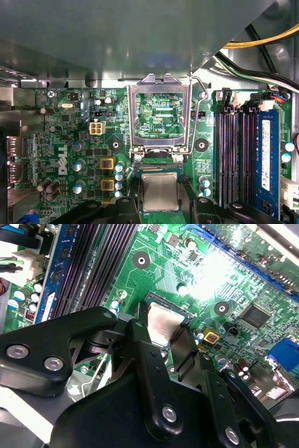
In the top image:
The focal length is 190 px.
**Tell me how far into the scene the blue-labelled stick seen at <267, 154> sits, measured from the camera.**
5.5 inches.

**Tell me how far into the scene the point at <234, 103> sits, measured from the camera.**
5.9 inches.

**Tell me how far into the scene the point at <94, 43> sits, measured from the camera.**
3.2 inches.

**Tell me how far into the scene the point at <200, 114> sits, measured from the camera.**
6.2 inches.

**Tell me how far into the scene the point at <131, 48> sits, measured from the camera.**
3.5 inches.

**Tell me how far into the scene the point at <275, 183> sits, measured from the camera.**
5.2 inches.

